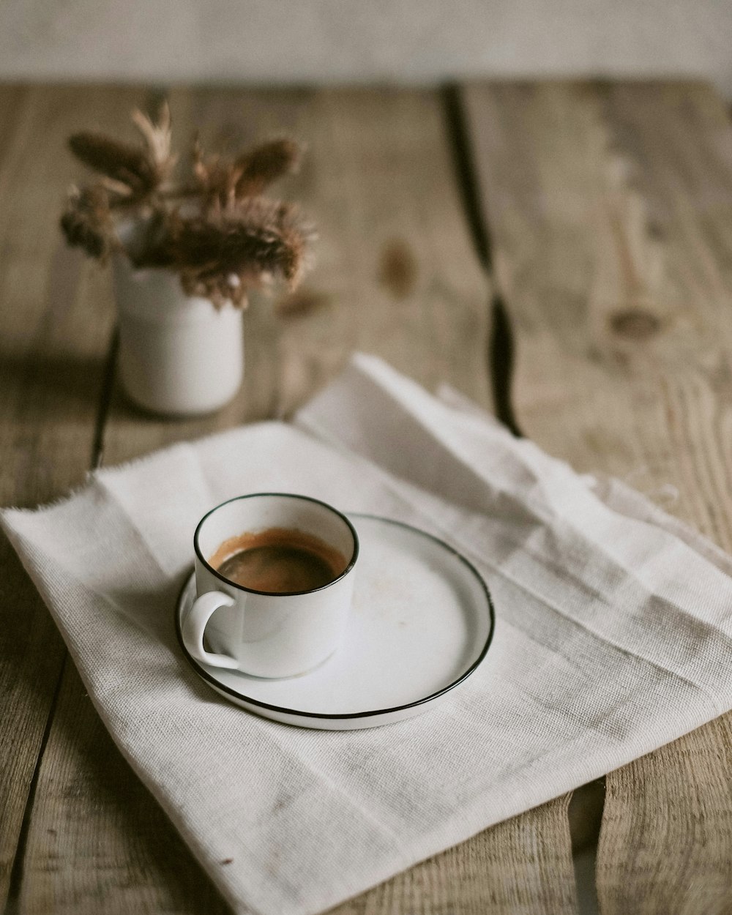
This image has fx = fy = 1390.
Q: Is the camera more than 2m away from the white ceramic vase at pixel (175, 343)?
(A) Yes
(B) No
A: B
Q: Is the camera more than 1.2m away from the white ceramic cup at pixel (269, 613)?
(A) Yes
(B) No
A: B
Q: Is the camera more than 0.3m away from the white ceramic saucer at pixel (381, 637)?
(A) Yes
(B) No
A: A
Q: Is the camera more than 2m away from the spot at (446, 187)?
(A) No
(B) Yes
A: A
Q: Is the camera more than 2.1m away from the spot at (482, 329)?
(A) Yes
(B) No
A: B
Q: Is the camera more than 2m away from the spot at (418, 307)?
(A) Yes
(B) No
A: B
